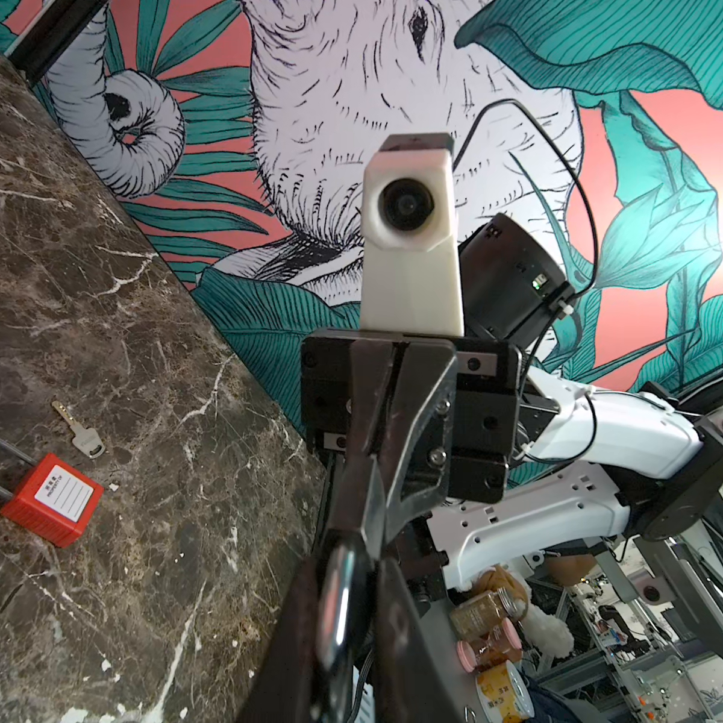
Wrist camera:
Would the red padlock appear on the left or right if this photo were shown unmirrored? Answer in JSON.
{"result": "left"}
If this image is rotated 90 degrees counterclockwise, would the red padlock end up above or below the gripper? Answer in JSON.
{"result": "below"}
